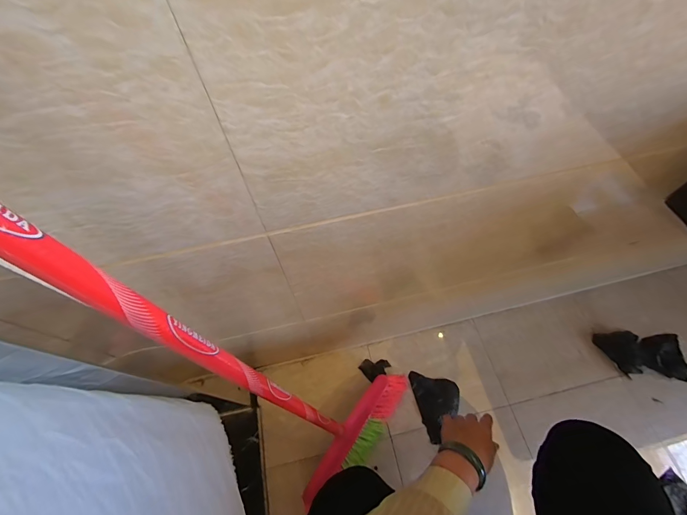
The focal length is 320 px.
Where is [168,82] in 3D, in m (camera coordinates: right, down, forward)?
(-0.103, -0.103, 0.187)

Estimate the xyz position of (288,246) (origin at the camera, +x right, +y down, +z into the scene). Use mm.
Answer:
(-63, -12, 362)

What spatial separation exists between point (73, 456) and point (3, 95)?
0.819ft

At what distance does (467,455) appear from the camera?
428mm

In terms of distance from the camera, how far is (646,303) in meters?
0.904

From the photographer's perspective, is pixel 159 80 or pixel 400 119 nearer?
pixel 159 80

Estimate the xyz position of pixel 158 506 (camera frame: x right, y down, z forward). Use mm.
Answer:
(-166, 224, 285)

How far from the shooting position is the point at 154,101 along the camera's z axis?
19.4 cm

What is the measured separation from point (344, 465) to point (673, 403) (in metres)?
0.785

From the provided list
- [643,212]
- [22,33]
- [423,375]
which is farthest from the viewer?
[423,375]

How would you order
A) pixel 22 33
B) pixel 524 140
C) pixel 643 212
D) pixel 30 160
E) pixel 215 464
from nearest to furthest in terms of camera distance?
pixel 22 33 < pixel 30 160 < pixel 524 140 < pixel 215 464 < pixel 643 212

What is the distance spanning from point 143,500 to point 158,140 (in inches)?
11.76

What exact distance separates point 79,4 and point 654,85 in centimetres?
42.6

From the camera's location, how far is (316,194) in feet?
0.970

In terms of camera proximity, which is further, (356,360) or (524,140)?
(356,360)

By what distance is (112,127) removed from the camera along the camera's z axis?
0.201 meters

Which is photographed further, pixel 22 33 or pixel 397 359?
pixel 397 359

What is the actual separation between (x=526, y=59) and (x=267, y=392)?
1.308ft

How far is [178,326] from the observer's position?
0.254m

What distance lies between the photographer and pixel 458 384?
76.9 cm

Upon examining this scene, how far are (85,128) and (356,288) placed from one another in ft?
2.241

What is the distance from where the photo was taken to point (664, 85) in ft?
0.936

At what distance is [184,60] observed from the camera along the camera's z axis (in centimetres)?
17.8
